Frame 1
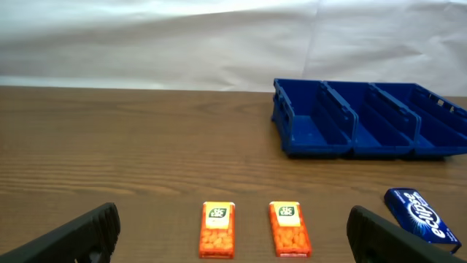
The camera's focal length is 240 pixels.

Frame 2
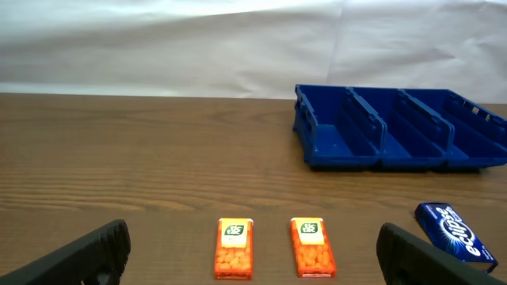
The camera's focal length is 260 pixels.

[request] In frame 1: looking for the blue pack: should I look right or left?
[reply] Right
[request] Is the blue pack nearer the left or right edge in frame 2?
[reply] Right
